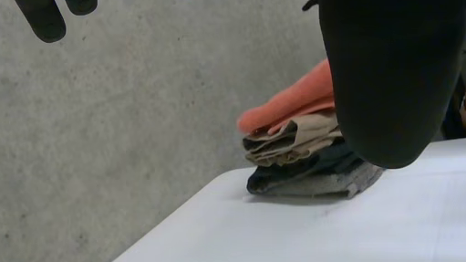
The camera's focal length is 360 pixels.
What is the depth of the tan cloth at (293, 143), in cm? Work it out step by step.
True size ~ 6.0 cm
Edges: (286, 124), (299, 159)
Size in the image = sqrt((299 - 286)**2 + (159 - 124)**2) = 37 px
Depth = focal length * true size / size in the image = 360 * 6.0 / 37 = 58.4 cm
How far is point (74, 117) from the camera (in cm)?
72.2
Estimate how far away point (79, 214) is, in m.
0.687
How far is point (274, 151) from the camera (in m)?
0.612
